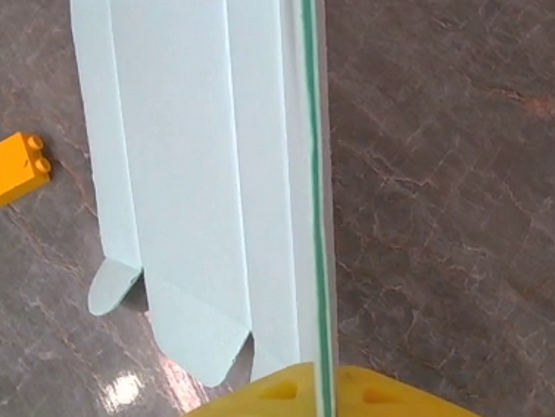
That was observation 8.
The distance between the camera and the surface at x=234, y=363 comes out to 10.4 inches.
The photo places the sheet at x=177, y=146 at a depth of 10.1 inches.
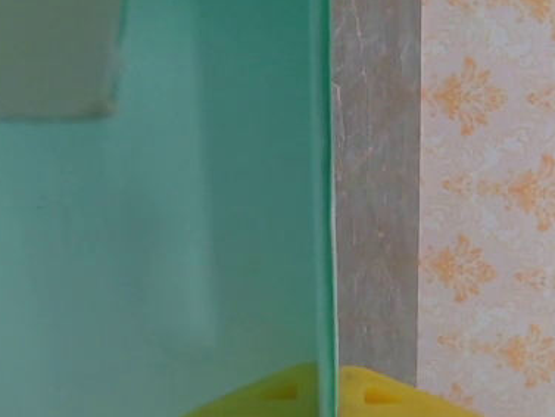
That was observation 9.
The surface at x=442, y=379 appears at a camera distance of 20.2 inches.
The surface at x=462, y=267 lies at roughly 18.6 inches from the camera.
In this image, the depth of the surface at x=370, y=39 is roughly 13.4 inches.
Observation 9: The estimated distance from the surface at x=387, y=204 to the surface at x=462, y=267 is 4.6 inches.
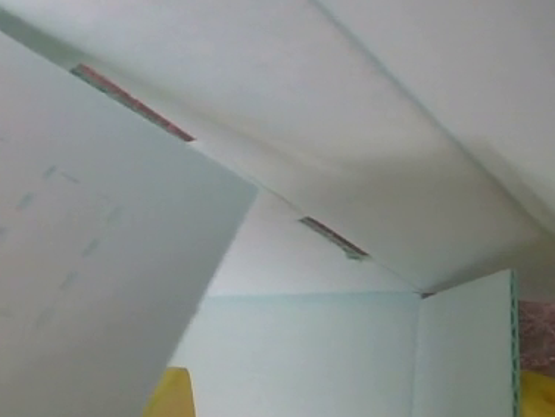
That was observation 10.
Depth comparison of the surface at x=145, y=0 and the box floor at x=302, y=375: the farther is the box floor at x=302, y=375.
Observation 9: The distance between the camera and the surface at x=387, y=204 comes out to 15.8 inches.
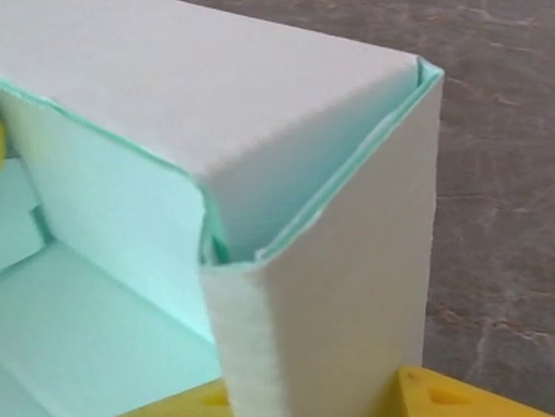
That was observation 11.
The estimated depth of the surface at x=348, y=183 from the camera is 2.4 inches.
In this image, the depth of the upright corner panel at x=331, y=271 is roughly 2.4 inches.
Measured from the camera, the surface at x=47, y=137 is 6.9 inches away.
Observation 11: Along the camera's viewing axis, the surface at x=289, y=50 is 3.0 inches out.
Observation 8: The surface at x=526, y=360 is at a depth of 11.1 inches.
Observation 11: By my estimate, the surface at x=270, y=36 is 3.2 inches from the camera.
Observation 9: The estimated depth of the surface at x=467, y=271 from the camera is 18.5 inches.
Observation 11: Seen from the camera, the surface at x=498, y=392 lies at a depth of 9.4 inches.
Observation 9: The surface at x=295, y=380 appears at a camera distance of 3.4 inches.
